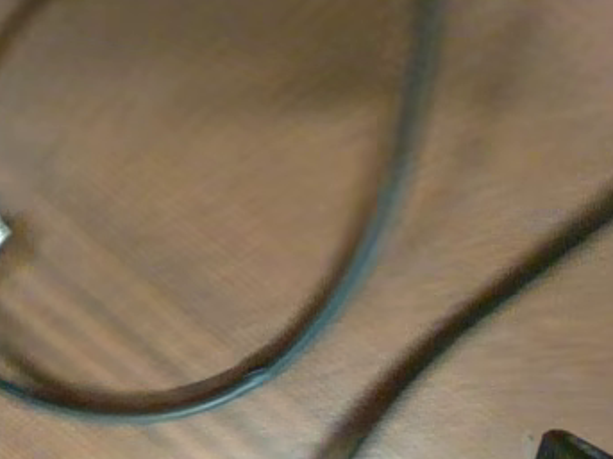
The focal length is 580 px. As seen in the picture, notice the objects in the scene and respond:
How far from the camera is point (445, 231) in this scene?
0.19 meters

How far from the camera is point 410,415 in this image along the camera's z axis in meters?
0.19

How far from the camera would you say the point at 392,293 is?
7.59 inches

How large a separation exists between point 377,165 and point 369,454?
0.312 ft

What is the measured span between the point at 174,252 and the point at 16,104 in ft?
0.24

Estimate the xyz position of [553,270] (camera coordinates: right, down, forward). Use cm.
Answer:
(8.0, 1.4, 19.6)

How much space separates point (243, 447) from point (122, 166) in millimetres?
101

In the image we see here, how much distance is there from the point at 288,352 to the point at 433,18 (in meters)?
0.12

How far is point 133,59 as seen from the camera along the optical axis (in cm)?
18.9

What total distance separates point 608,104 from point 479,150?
45mm

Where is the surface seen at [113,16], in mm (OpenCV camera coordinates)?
(-64, -71, 189)

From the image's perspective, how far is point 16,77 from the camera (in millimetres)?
186

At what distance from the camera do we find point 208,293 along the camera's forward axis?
189 mm

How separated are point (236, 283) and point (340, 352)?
4.1cm

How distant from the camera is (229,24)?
0.19 m

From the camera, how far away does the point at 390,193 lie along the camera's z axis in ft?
0.64

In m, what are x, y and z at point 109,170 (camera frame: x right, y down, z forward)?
(-0.065, -0.019, 0.188)

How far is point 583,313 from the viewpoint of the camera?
0.645ft
